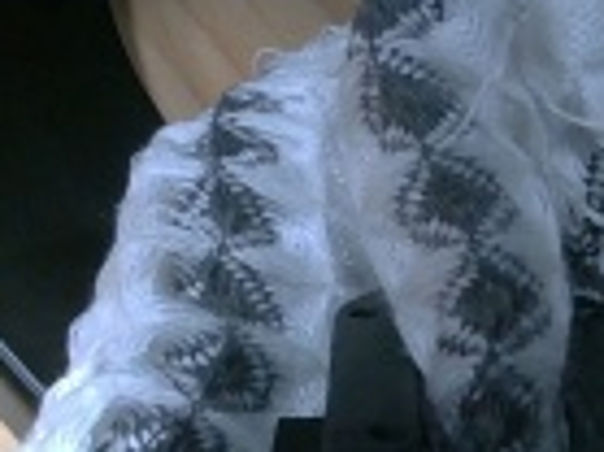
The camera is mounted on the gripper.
- What depth does the camera see the spot at pixel (514, 258) at?
- 3.1 in
- What depth does the camera see the spot at pixel (501, 193) at?
- 3.1 in
- What depth does the camera see the spot at pixel (371, 97) at?
- 3.4 in
- What depth does the camera see the spot at pixel (136, 297) at?
- 3.5 in
